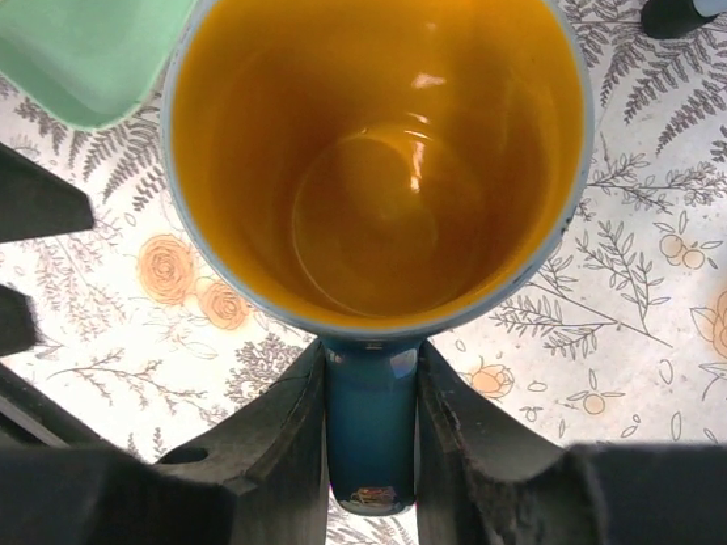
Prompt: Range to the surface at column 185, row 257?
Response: 12.3 in.

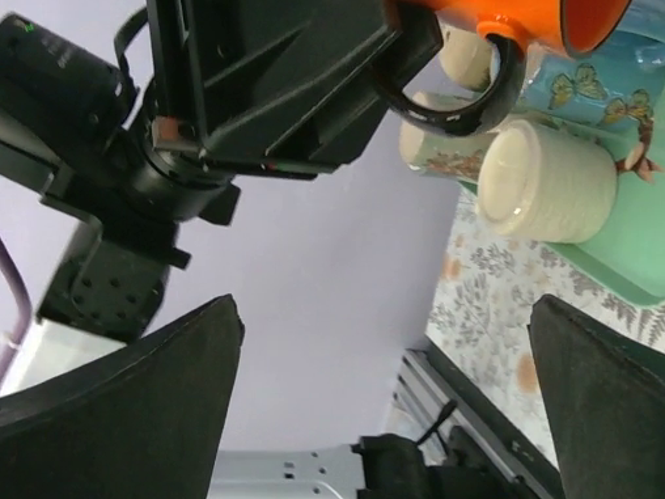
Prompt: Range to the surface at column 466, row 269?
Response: 27.8 in.

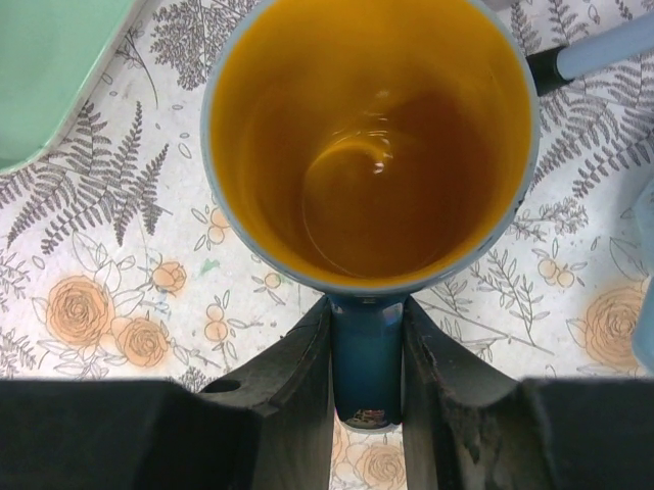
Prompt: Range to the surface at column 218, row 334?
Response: 9.6 in.

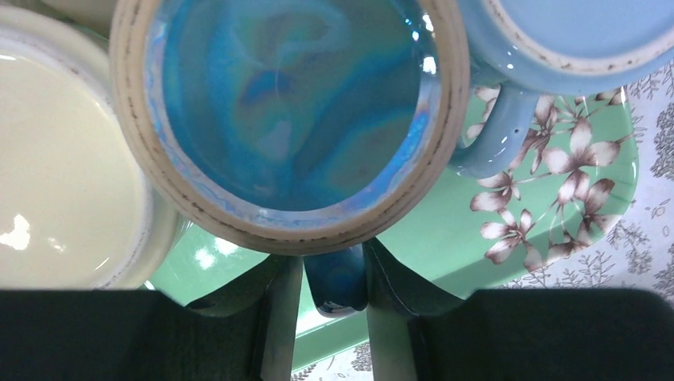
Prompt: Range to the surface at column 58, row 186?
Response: 4.1 in.

